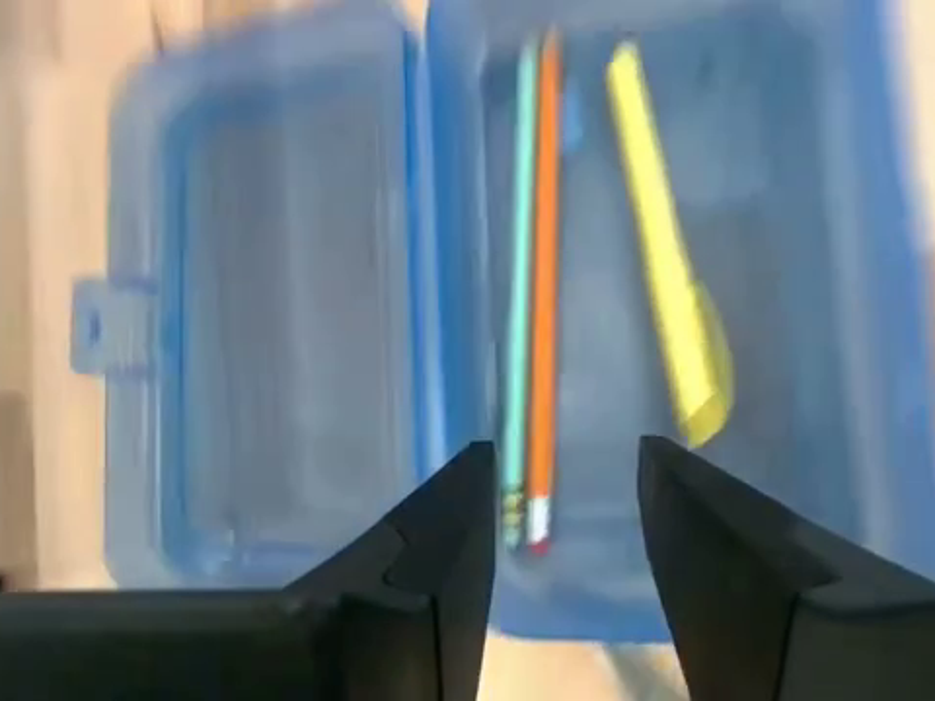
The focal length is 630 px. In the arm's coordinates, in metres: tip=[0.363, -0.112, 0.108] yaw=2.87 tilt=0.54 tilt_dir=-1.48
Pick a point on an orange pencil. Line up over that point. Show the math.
Orange pencil: pixel (542, 448)
Going straight down, the gripper lands at: (606, 458)
Error right in the picture ≈ -0.022 m
Error up in the picture ≈ 0.004 m
Picture right, in the arm's axes = (cos(yaw), sin(yaw)) = (cos(2.87), sin(2.87)) = (-0.963, 0.268)
Picture up, in the arm's axes = (-sin(yaw), cos(yaw)) = (-0.268, -0.963)
Move = error right * picture right + error up * picture up = -0.022 * (-0.963, 0.268) + 0.004 * (-0.268, -0.963) = (0.020, -0.010) m
Target = tip + move = (0.363, -0.112) + (0.020, -0.010) = (0.383, -0.122) m
Distance to move = sqrt(0.020^2 + (-0.010)^2) = 0.022 m
Lined up already (within 0.02 m)? 0.022 >= 0.02, so no
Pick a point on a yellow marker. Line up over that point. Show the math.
Yellow marker: pixel (698, 368)
Going straight down, the gripper lands at: (606, 458)
Error right in the picture ≈ 0.031 m
Error up in the picture ≈ 0.029 m
Picture right, in the arm's axes = (cos(yaw), sin(yaw)) = (cos(2.87), sin(2.87)) = (-0.963, 0.268)
Picture up, in the arm's axes = (-sin(yaw), cos(yaw)) = (-0.268, -0.963)
Move = error right * picture right + error up * picture up = 0.031 * (-0.963, 0.268) + 0.029 * (-0.268, -0.963) = (-0.038, -0.020) m
Target = tip + move = (0.363, -0.112) + (-0.038, -0.020) = (0.325, -0.132) m
Distance to move = sqrt((-0.038)^2 + (-0.020)^2) = 0.043 m
Lined up already (within 0.02 m)? 0.043 >= 0.02, so no
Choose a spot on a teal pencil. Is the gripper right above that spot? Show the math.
Teal pencil: pixel (528, 65)
Going straight down, the gripper lands at: (606, 458)
Error right in the picture ≈ -0.024 m
Error up in the picture ≈ 0.146 m
Picture right, in the arm's axes = (cos(yaw), sin(yaw)) = (cos(2.87), sin(2.87)) = (-0.963, 0.268)
Picture up, in the arm's axes = (-sin(yaw), cos(yaw)) = (-0.268, -0.963)
Move = error right * picture right + error up * picture up = -0.024 * (-0.963, 0.268) + 0.146 * (-0.268, -0.963) = (-0.016, -0.147) m
Target = tip + move = (0.363, -0.112) + (-0.016, -0.147) = (0.347, -0.259) m
Distance to move = sqrt((-0.016)^2 + (-0.147)^2) = 0.148 m
Lined up (within 0.02 m)? 0.148 >= 0.02, so no
